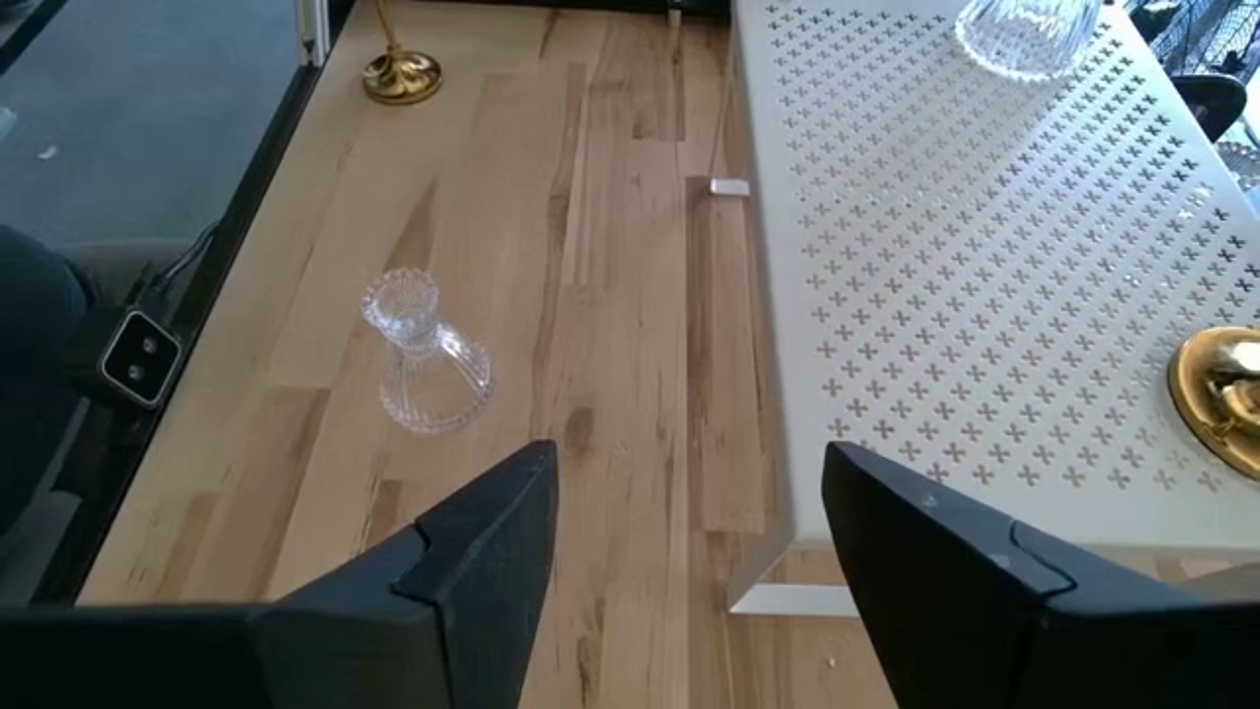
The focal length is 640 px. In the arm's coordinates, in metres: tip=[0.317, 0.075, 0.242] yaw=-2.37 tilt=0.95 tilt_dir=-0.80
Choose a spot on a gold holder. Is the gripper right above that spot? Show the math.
Gold holder: at (1213, 371)
Going straight down, the gripper lands at: (661, 669)
Gap right in the picture ≈ 0.205 m
Gap up in the picture ≈ 0.081 m
Picture right, in the arm's axes = (cos(yaw), sin(yaw)) = (cos(-2.37), sin(-2.37)) = (-0.717, -0.697)
Picture up, in the arm's axes = (-sin(yaw), cos(yaw)) = (0.697, -0.717)
Move = gap right × picture right + gap up × picture up = 0.205 × (-0.717, -0.697) + 0.081 × (0.697, -0.717) = (-0.091, -0.201) m
Goal = tip + move = (0.317, 0.075) + (-0.091, -0.201) = (0.226, -0.126) m
Distance to move = √((-0.091)² + (-0.201)²) = 0.221 m
Lined up (within 0.02 m)? 0.221 ≥ 0.02, so no
